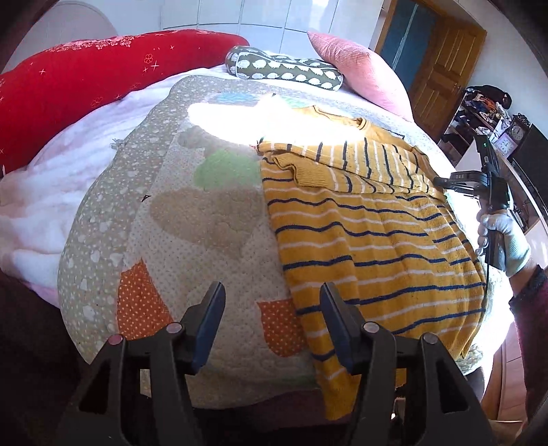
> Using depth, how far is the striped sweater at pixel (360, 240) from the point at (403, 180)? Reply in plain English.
It comes to 18.8 centimetres.
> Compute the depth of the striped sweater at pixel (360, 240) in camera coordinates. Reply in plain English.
21.6 centimetres.
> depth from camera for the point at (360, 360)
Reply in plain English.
It's roughly 6.1 centimetres from the lens.
